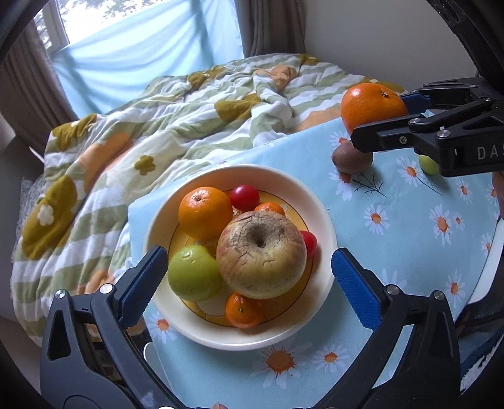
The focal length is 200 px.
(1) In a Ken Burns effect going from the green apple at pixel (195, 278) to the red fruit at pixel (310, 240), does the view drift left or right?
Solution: Right
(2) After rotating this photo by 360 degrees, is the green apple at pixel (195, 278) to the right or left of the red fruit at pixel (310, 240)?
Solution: Left
